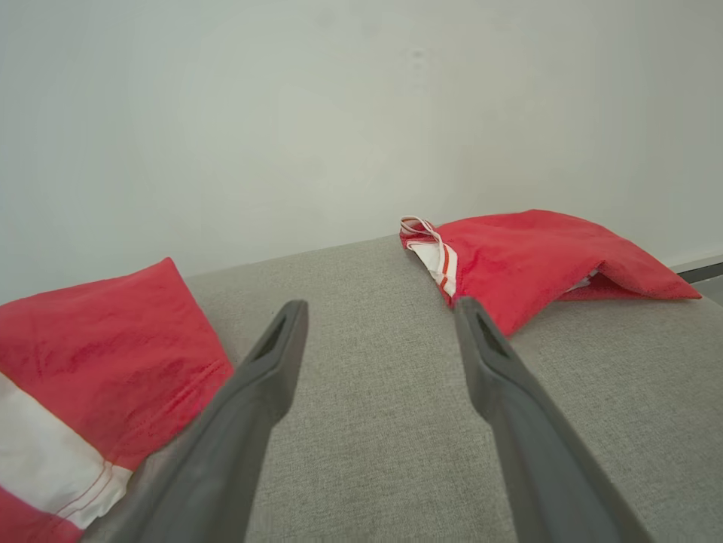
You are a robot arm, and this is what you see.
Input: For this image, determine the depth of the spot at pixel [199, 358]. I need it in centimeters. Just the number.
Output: 24.1
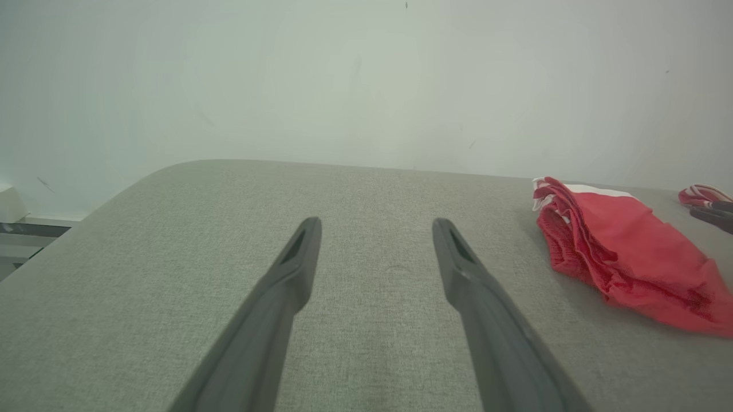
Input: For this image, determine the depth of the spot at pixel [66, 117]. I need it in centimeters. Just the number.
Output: 57.3
